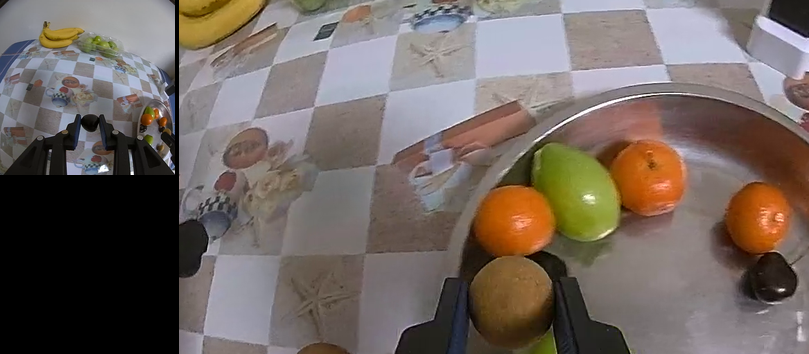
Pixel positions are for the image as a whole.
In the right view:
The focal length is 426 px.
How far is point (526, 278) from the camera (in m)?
0.117
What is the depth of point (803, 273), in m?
0.192
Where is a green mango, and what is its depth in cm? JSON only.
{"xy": [577, 191], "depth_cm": 20.4}
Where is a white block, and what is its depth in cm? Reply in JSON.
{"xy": [782, 45], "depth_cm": 24.2}
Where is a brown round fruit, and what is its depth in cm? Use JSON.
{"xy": [512, 302], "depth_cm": 11.2}
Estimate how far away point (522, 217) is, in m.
0.190
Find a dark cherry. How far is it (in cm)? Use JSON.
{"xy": [769, 276], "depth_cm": 18.1}
